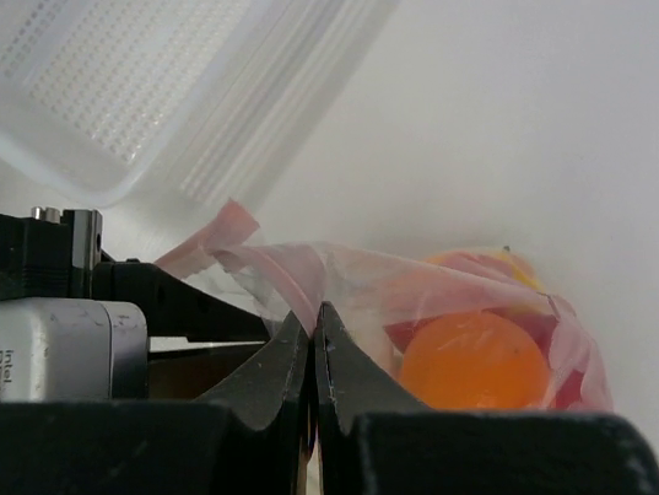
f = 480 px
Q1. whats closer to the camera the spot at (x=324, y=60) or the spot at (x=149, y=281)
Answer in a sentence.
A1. The spot at (x=324, y=60) and the spot at (x=149, y=281) differ in depth, and the closer of them is the spot at (x=149, y=281).

